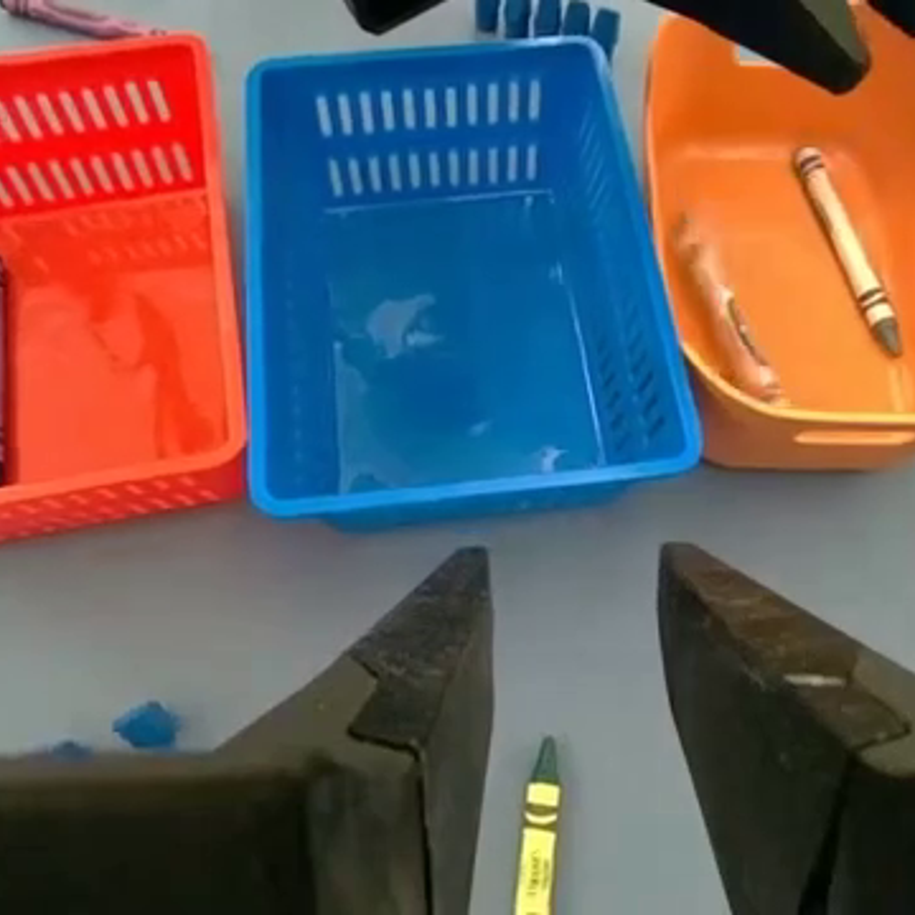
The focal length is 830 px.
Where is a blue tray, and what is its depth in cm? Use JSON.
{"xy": [471, 379], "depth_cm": 27.5}
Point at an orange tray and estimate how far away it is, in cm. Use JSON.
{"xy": [906, 135], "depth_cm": 28.6}
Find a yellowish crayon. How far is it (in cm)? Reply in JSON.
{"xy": [542, 791], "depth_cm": 22.0}
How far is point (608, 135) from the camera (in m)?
0.251
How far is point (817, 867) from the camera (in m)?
0.064
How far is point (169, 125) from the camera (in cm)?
28.0
